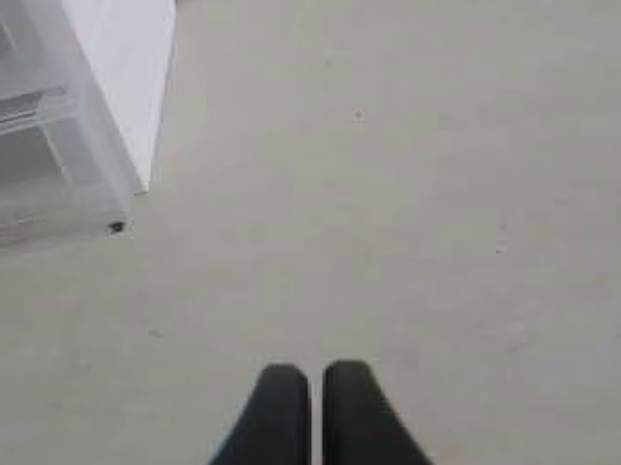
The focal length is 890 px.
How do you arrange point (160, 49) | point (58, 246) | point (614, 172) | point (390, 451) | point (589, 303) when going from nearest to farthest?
1. point (390, 451)
2. point (589, 303)
3. point (614, 172)
4. point (58, 246)
5. point (160, 49)

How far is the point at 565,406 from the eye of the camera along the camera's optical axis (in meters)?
0.316

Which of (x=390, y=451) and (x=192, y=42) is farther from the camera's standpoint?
(x=192, y=42)

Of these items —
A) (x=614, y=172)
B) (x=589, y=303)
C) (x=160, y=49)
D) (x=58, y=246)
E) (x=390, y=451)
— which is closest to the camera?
(x=390, y=451)

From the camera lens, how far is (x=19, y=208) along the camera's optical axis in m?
0.479

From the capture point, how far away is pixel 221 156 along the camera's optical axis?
1.633ft

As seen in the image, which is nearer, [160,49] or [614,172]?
[614,172]

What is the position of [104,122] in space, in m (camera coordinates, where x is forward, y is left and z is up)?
(0.454, 0.105, 0.056)

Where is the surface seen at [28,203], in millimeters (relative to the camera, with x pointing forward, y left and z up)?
(476, 150, 16)

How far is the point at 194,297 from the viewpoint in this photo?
41.0cm

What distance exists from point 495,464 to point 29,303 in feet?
0.796

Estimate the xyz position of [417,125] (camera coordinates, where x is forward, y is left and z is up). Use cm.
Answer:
(47.4, -5.7, 5.7)

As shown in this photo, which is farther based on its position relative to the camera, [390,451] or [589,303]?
[589,303]

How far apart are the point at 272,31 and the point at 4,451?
0.342 meters

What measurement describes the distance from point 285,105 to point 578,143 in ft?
0.579

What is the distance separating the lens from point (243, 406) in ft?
1.158

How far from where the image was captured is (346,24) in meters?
0.585

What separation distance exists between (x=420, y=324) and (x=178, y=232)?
0.148 metres

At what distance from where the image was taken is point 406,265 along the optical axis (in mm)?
392

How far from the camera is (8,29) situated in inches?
16.47

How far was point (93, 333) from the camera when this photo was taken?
0.409m

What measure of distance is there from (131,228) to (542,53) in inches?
9.72

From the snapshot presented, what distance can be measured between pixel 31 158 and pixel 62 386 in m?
0.131
